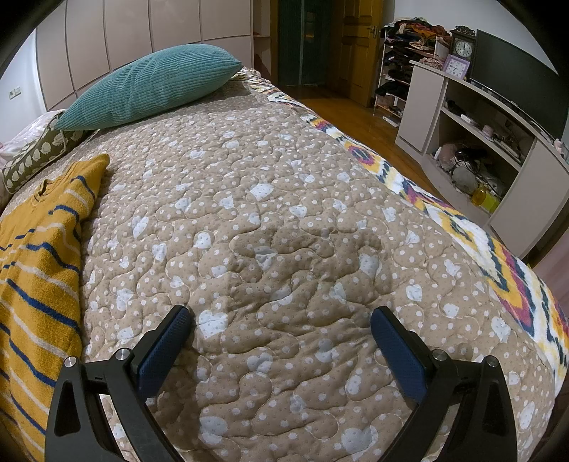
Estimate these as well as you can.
Question: Find the depth of the spot at (300,78). I need it in inches. Digits only.
Answer: 89.3

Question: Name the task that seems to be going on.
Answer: Possibly handling clothes or tidying a bed

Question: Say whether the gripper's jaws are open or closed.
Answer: The gripper's jaws are open.

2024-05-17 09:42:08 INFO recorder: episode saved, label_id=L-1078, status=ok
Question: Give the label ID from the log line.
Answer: L-1078

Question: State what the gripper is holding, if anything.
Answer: The gripper isn't holding anything.

